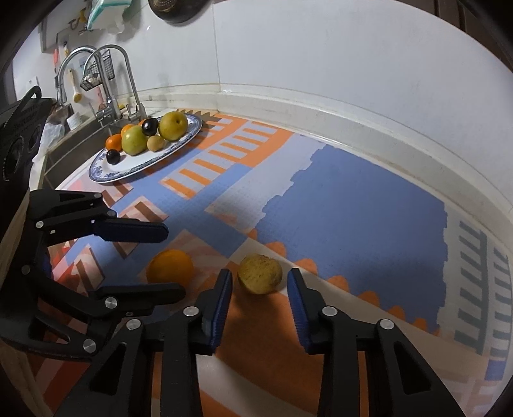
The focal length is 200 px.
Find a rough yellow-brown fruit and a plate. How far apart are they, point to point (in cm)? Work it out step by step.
Rough yellow-brown fruit: pixel (260, 272), depth ≈ 11.2 cm
Plate: pixel (102, 171), depth ≈ 23.1 cm
Gap across the image ≈ 27.0 cm
Depth gap = 23.1 - 11.2 = 11.9 cm
Distance = √(gap across the image² + depth gap²) = √(27.0² + 11.9²) = 29.5 cm
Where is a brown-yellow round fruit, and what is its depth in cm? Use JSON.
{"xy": [173, 123], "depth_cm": 24.7}
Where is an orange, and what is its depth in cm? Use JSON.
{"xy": [172, 265], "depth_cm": 11.7}
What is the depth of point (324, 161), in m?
0.22
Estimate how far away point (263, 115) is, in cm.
30.7
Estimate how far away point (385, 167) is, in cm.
21.7
